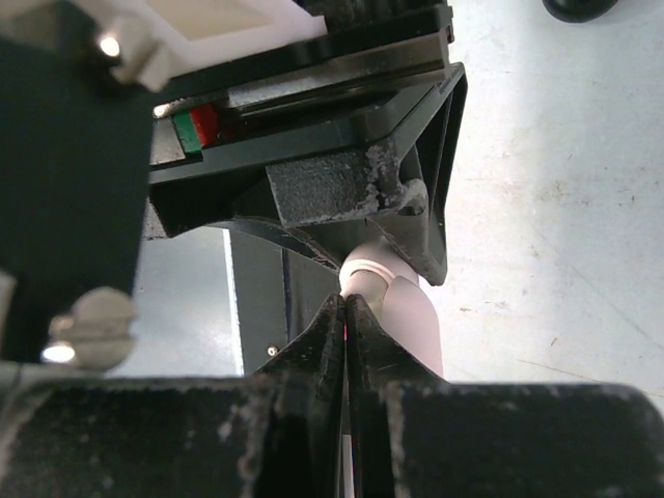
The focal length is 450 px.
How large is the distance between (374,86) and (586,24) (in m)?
0.222

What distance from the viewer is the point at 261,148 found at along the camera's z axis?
0.075 m

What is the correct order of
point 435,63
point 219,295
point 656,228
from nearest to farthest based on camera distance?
point 435,63, point 656,228, point 219,295

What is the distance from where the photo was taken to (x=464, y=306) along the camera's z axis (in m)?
0.302

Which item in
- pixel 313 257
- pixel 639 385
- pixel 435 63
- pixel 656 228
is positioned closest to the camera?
pixel 435 63

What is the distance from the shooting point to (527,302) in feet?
0.914

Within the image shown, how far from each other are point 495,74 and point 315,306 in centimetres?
21.6

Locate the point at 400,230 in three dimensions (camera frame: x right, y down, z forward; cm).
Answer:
(2.0, -0.5, 12.7)

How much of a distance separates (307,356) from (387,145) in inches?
1.85

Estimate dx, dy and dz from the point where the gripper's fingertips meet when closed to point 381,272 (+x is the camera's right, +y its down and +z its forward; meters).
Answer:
(0.012, -0.010, -0.002)

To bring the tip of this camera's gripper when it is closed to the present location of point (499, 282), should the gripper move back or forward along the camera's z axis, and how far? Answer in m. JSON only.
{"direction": "forward", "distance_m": 0.135}

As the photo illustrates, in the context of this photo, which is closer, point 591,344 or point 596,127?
point 596,127

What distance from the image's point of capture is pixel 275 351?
39.7 cm

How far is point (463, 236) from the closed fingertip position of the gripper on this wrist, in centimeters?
16.5

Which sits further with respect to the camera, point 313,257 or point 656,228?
point 656,228

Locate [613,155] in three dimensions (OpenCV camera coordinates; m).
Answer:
(0.152, -0.051, 0.234)

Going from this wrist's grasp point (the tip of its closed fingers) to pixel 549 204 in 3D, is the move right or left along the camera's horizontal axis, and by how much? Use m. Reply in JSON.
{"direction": "right", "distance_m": 0.124}

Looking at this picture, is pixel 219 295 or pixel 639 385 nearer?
pixel 639 385

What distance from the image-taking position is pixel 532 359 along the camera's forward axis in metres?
0.285

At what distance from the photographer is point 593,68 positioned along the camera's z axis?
230 mm

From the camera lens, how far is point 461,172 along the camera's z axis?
28.1cm

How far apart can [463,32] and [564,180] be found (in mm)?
105

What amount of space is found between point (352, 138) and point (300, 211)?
0.055ft

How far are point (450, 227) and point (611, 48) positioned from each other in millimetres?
131

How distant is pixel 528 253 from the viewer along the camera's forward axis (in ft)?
0.888

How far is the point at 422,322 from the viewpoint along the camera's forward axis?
14.3 cm

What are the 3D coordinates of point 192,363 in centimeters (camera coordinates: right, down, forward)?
(-14.8, 12.2, 48.0)
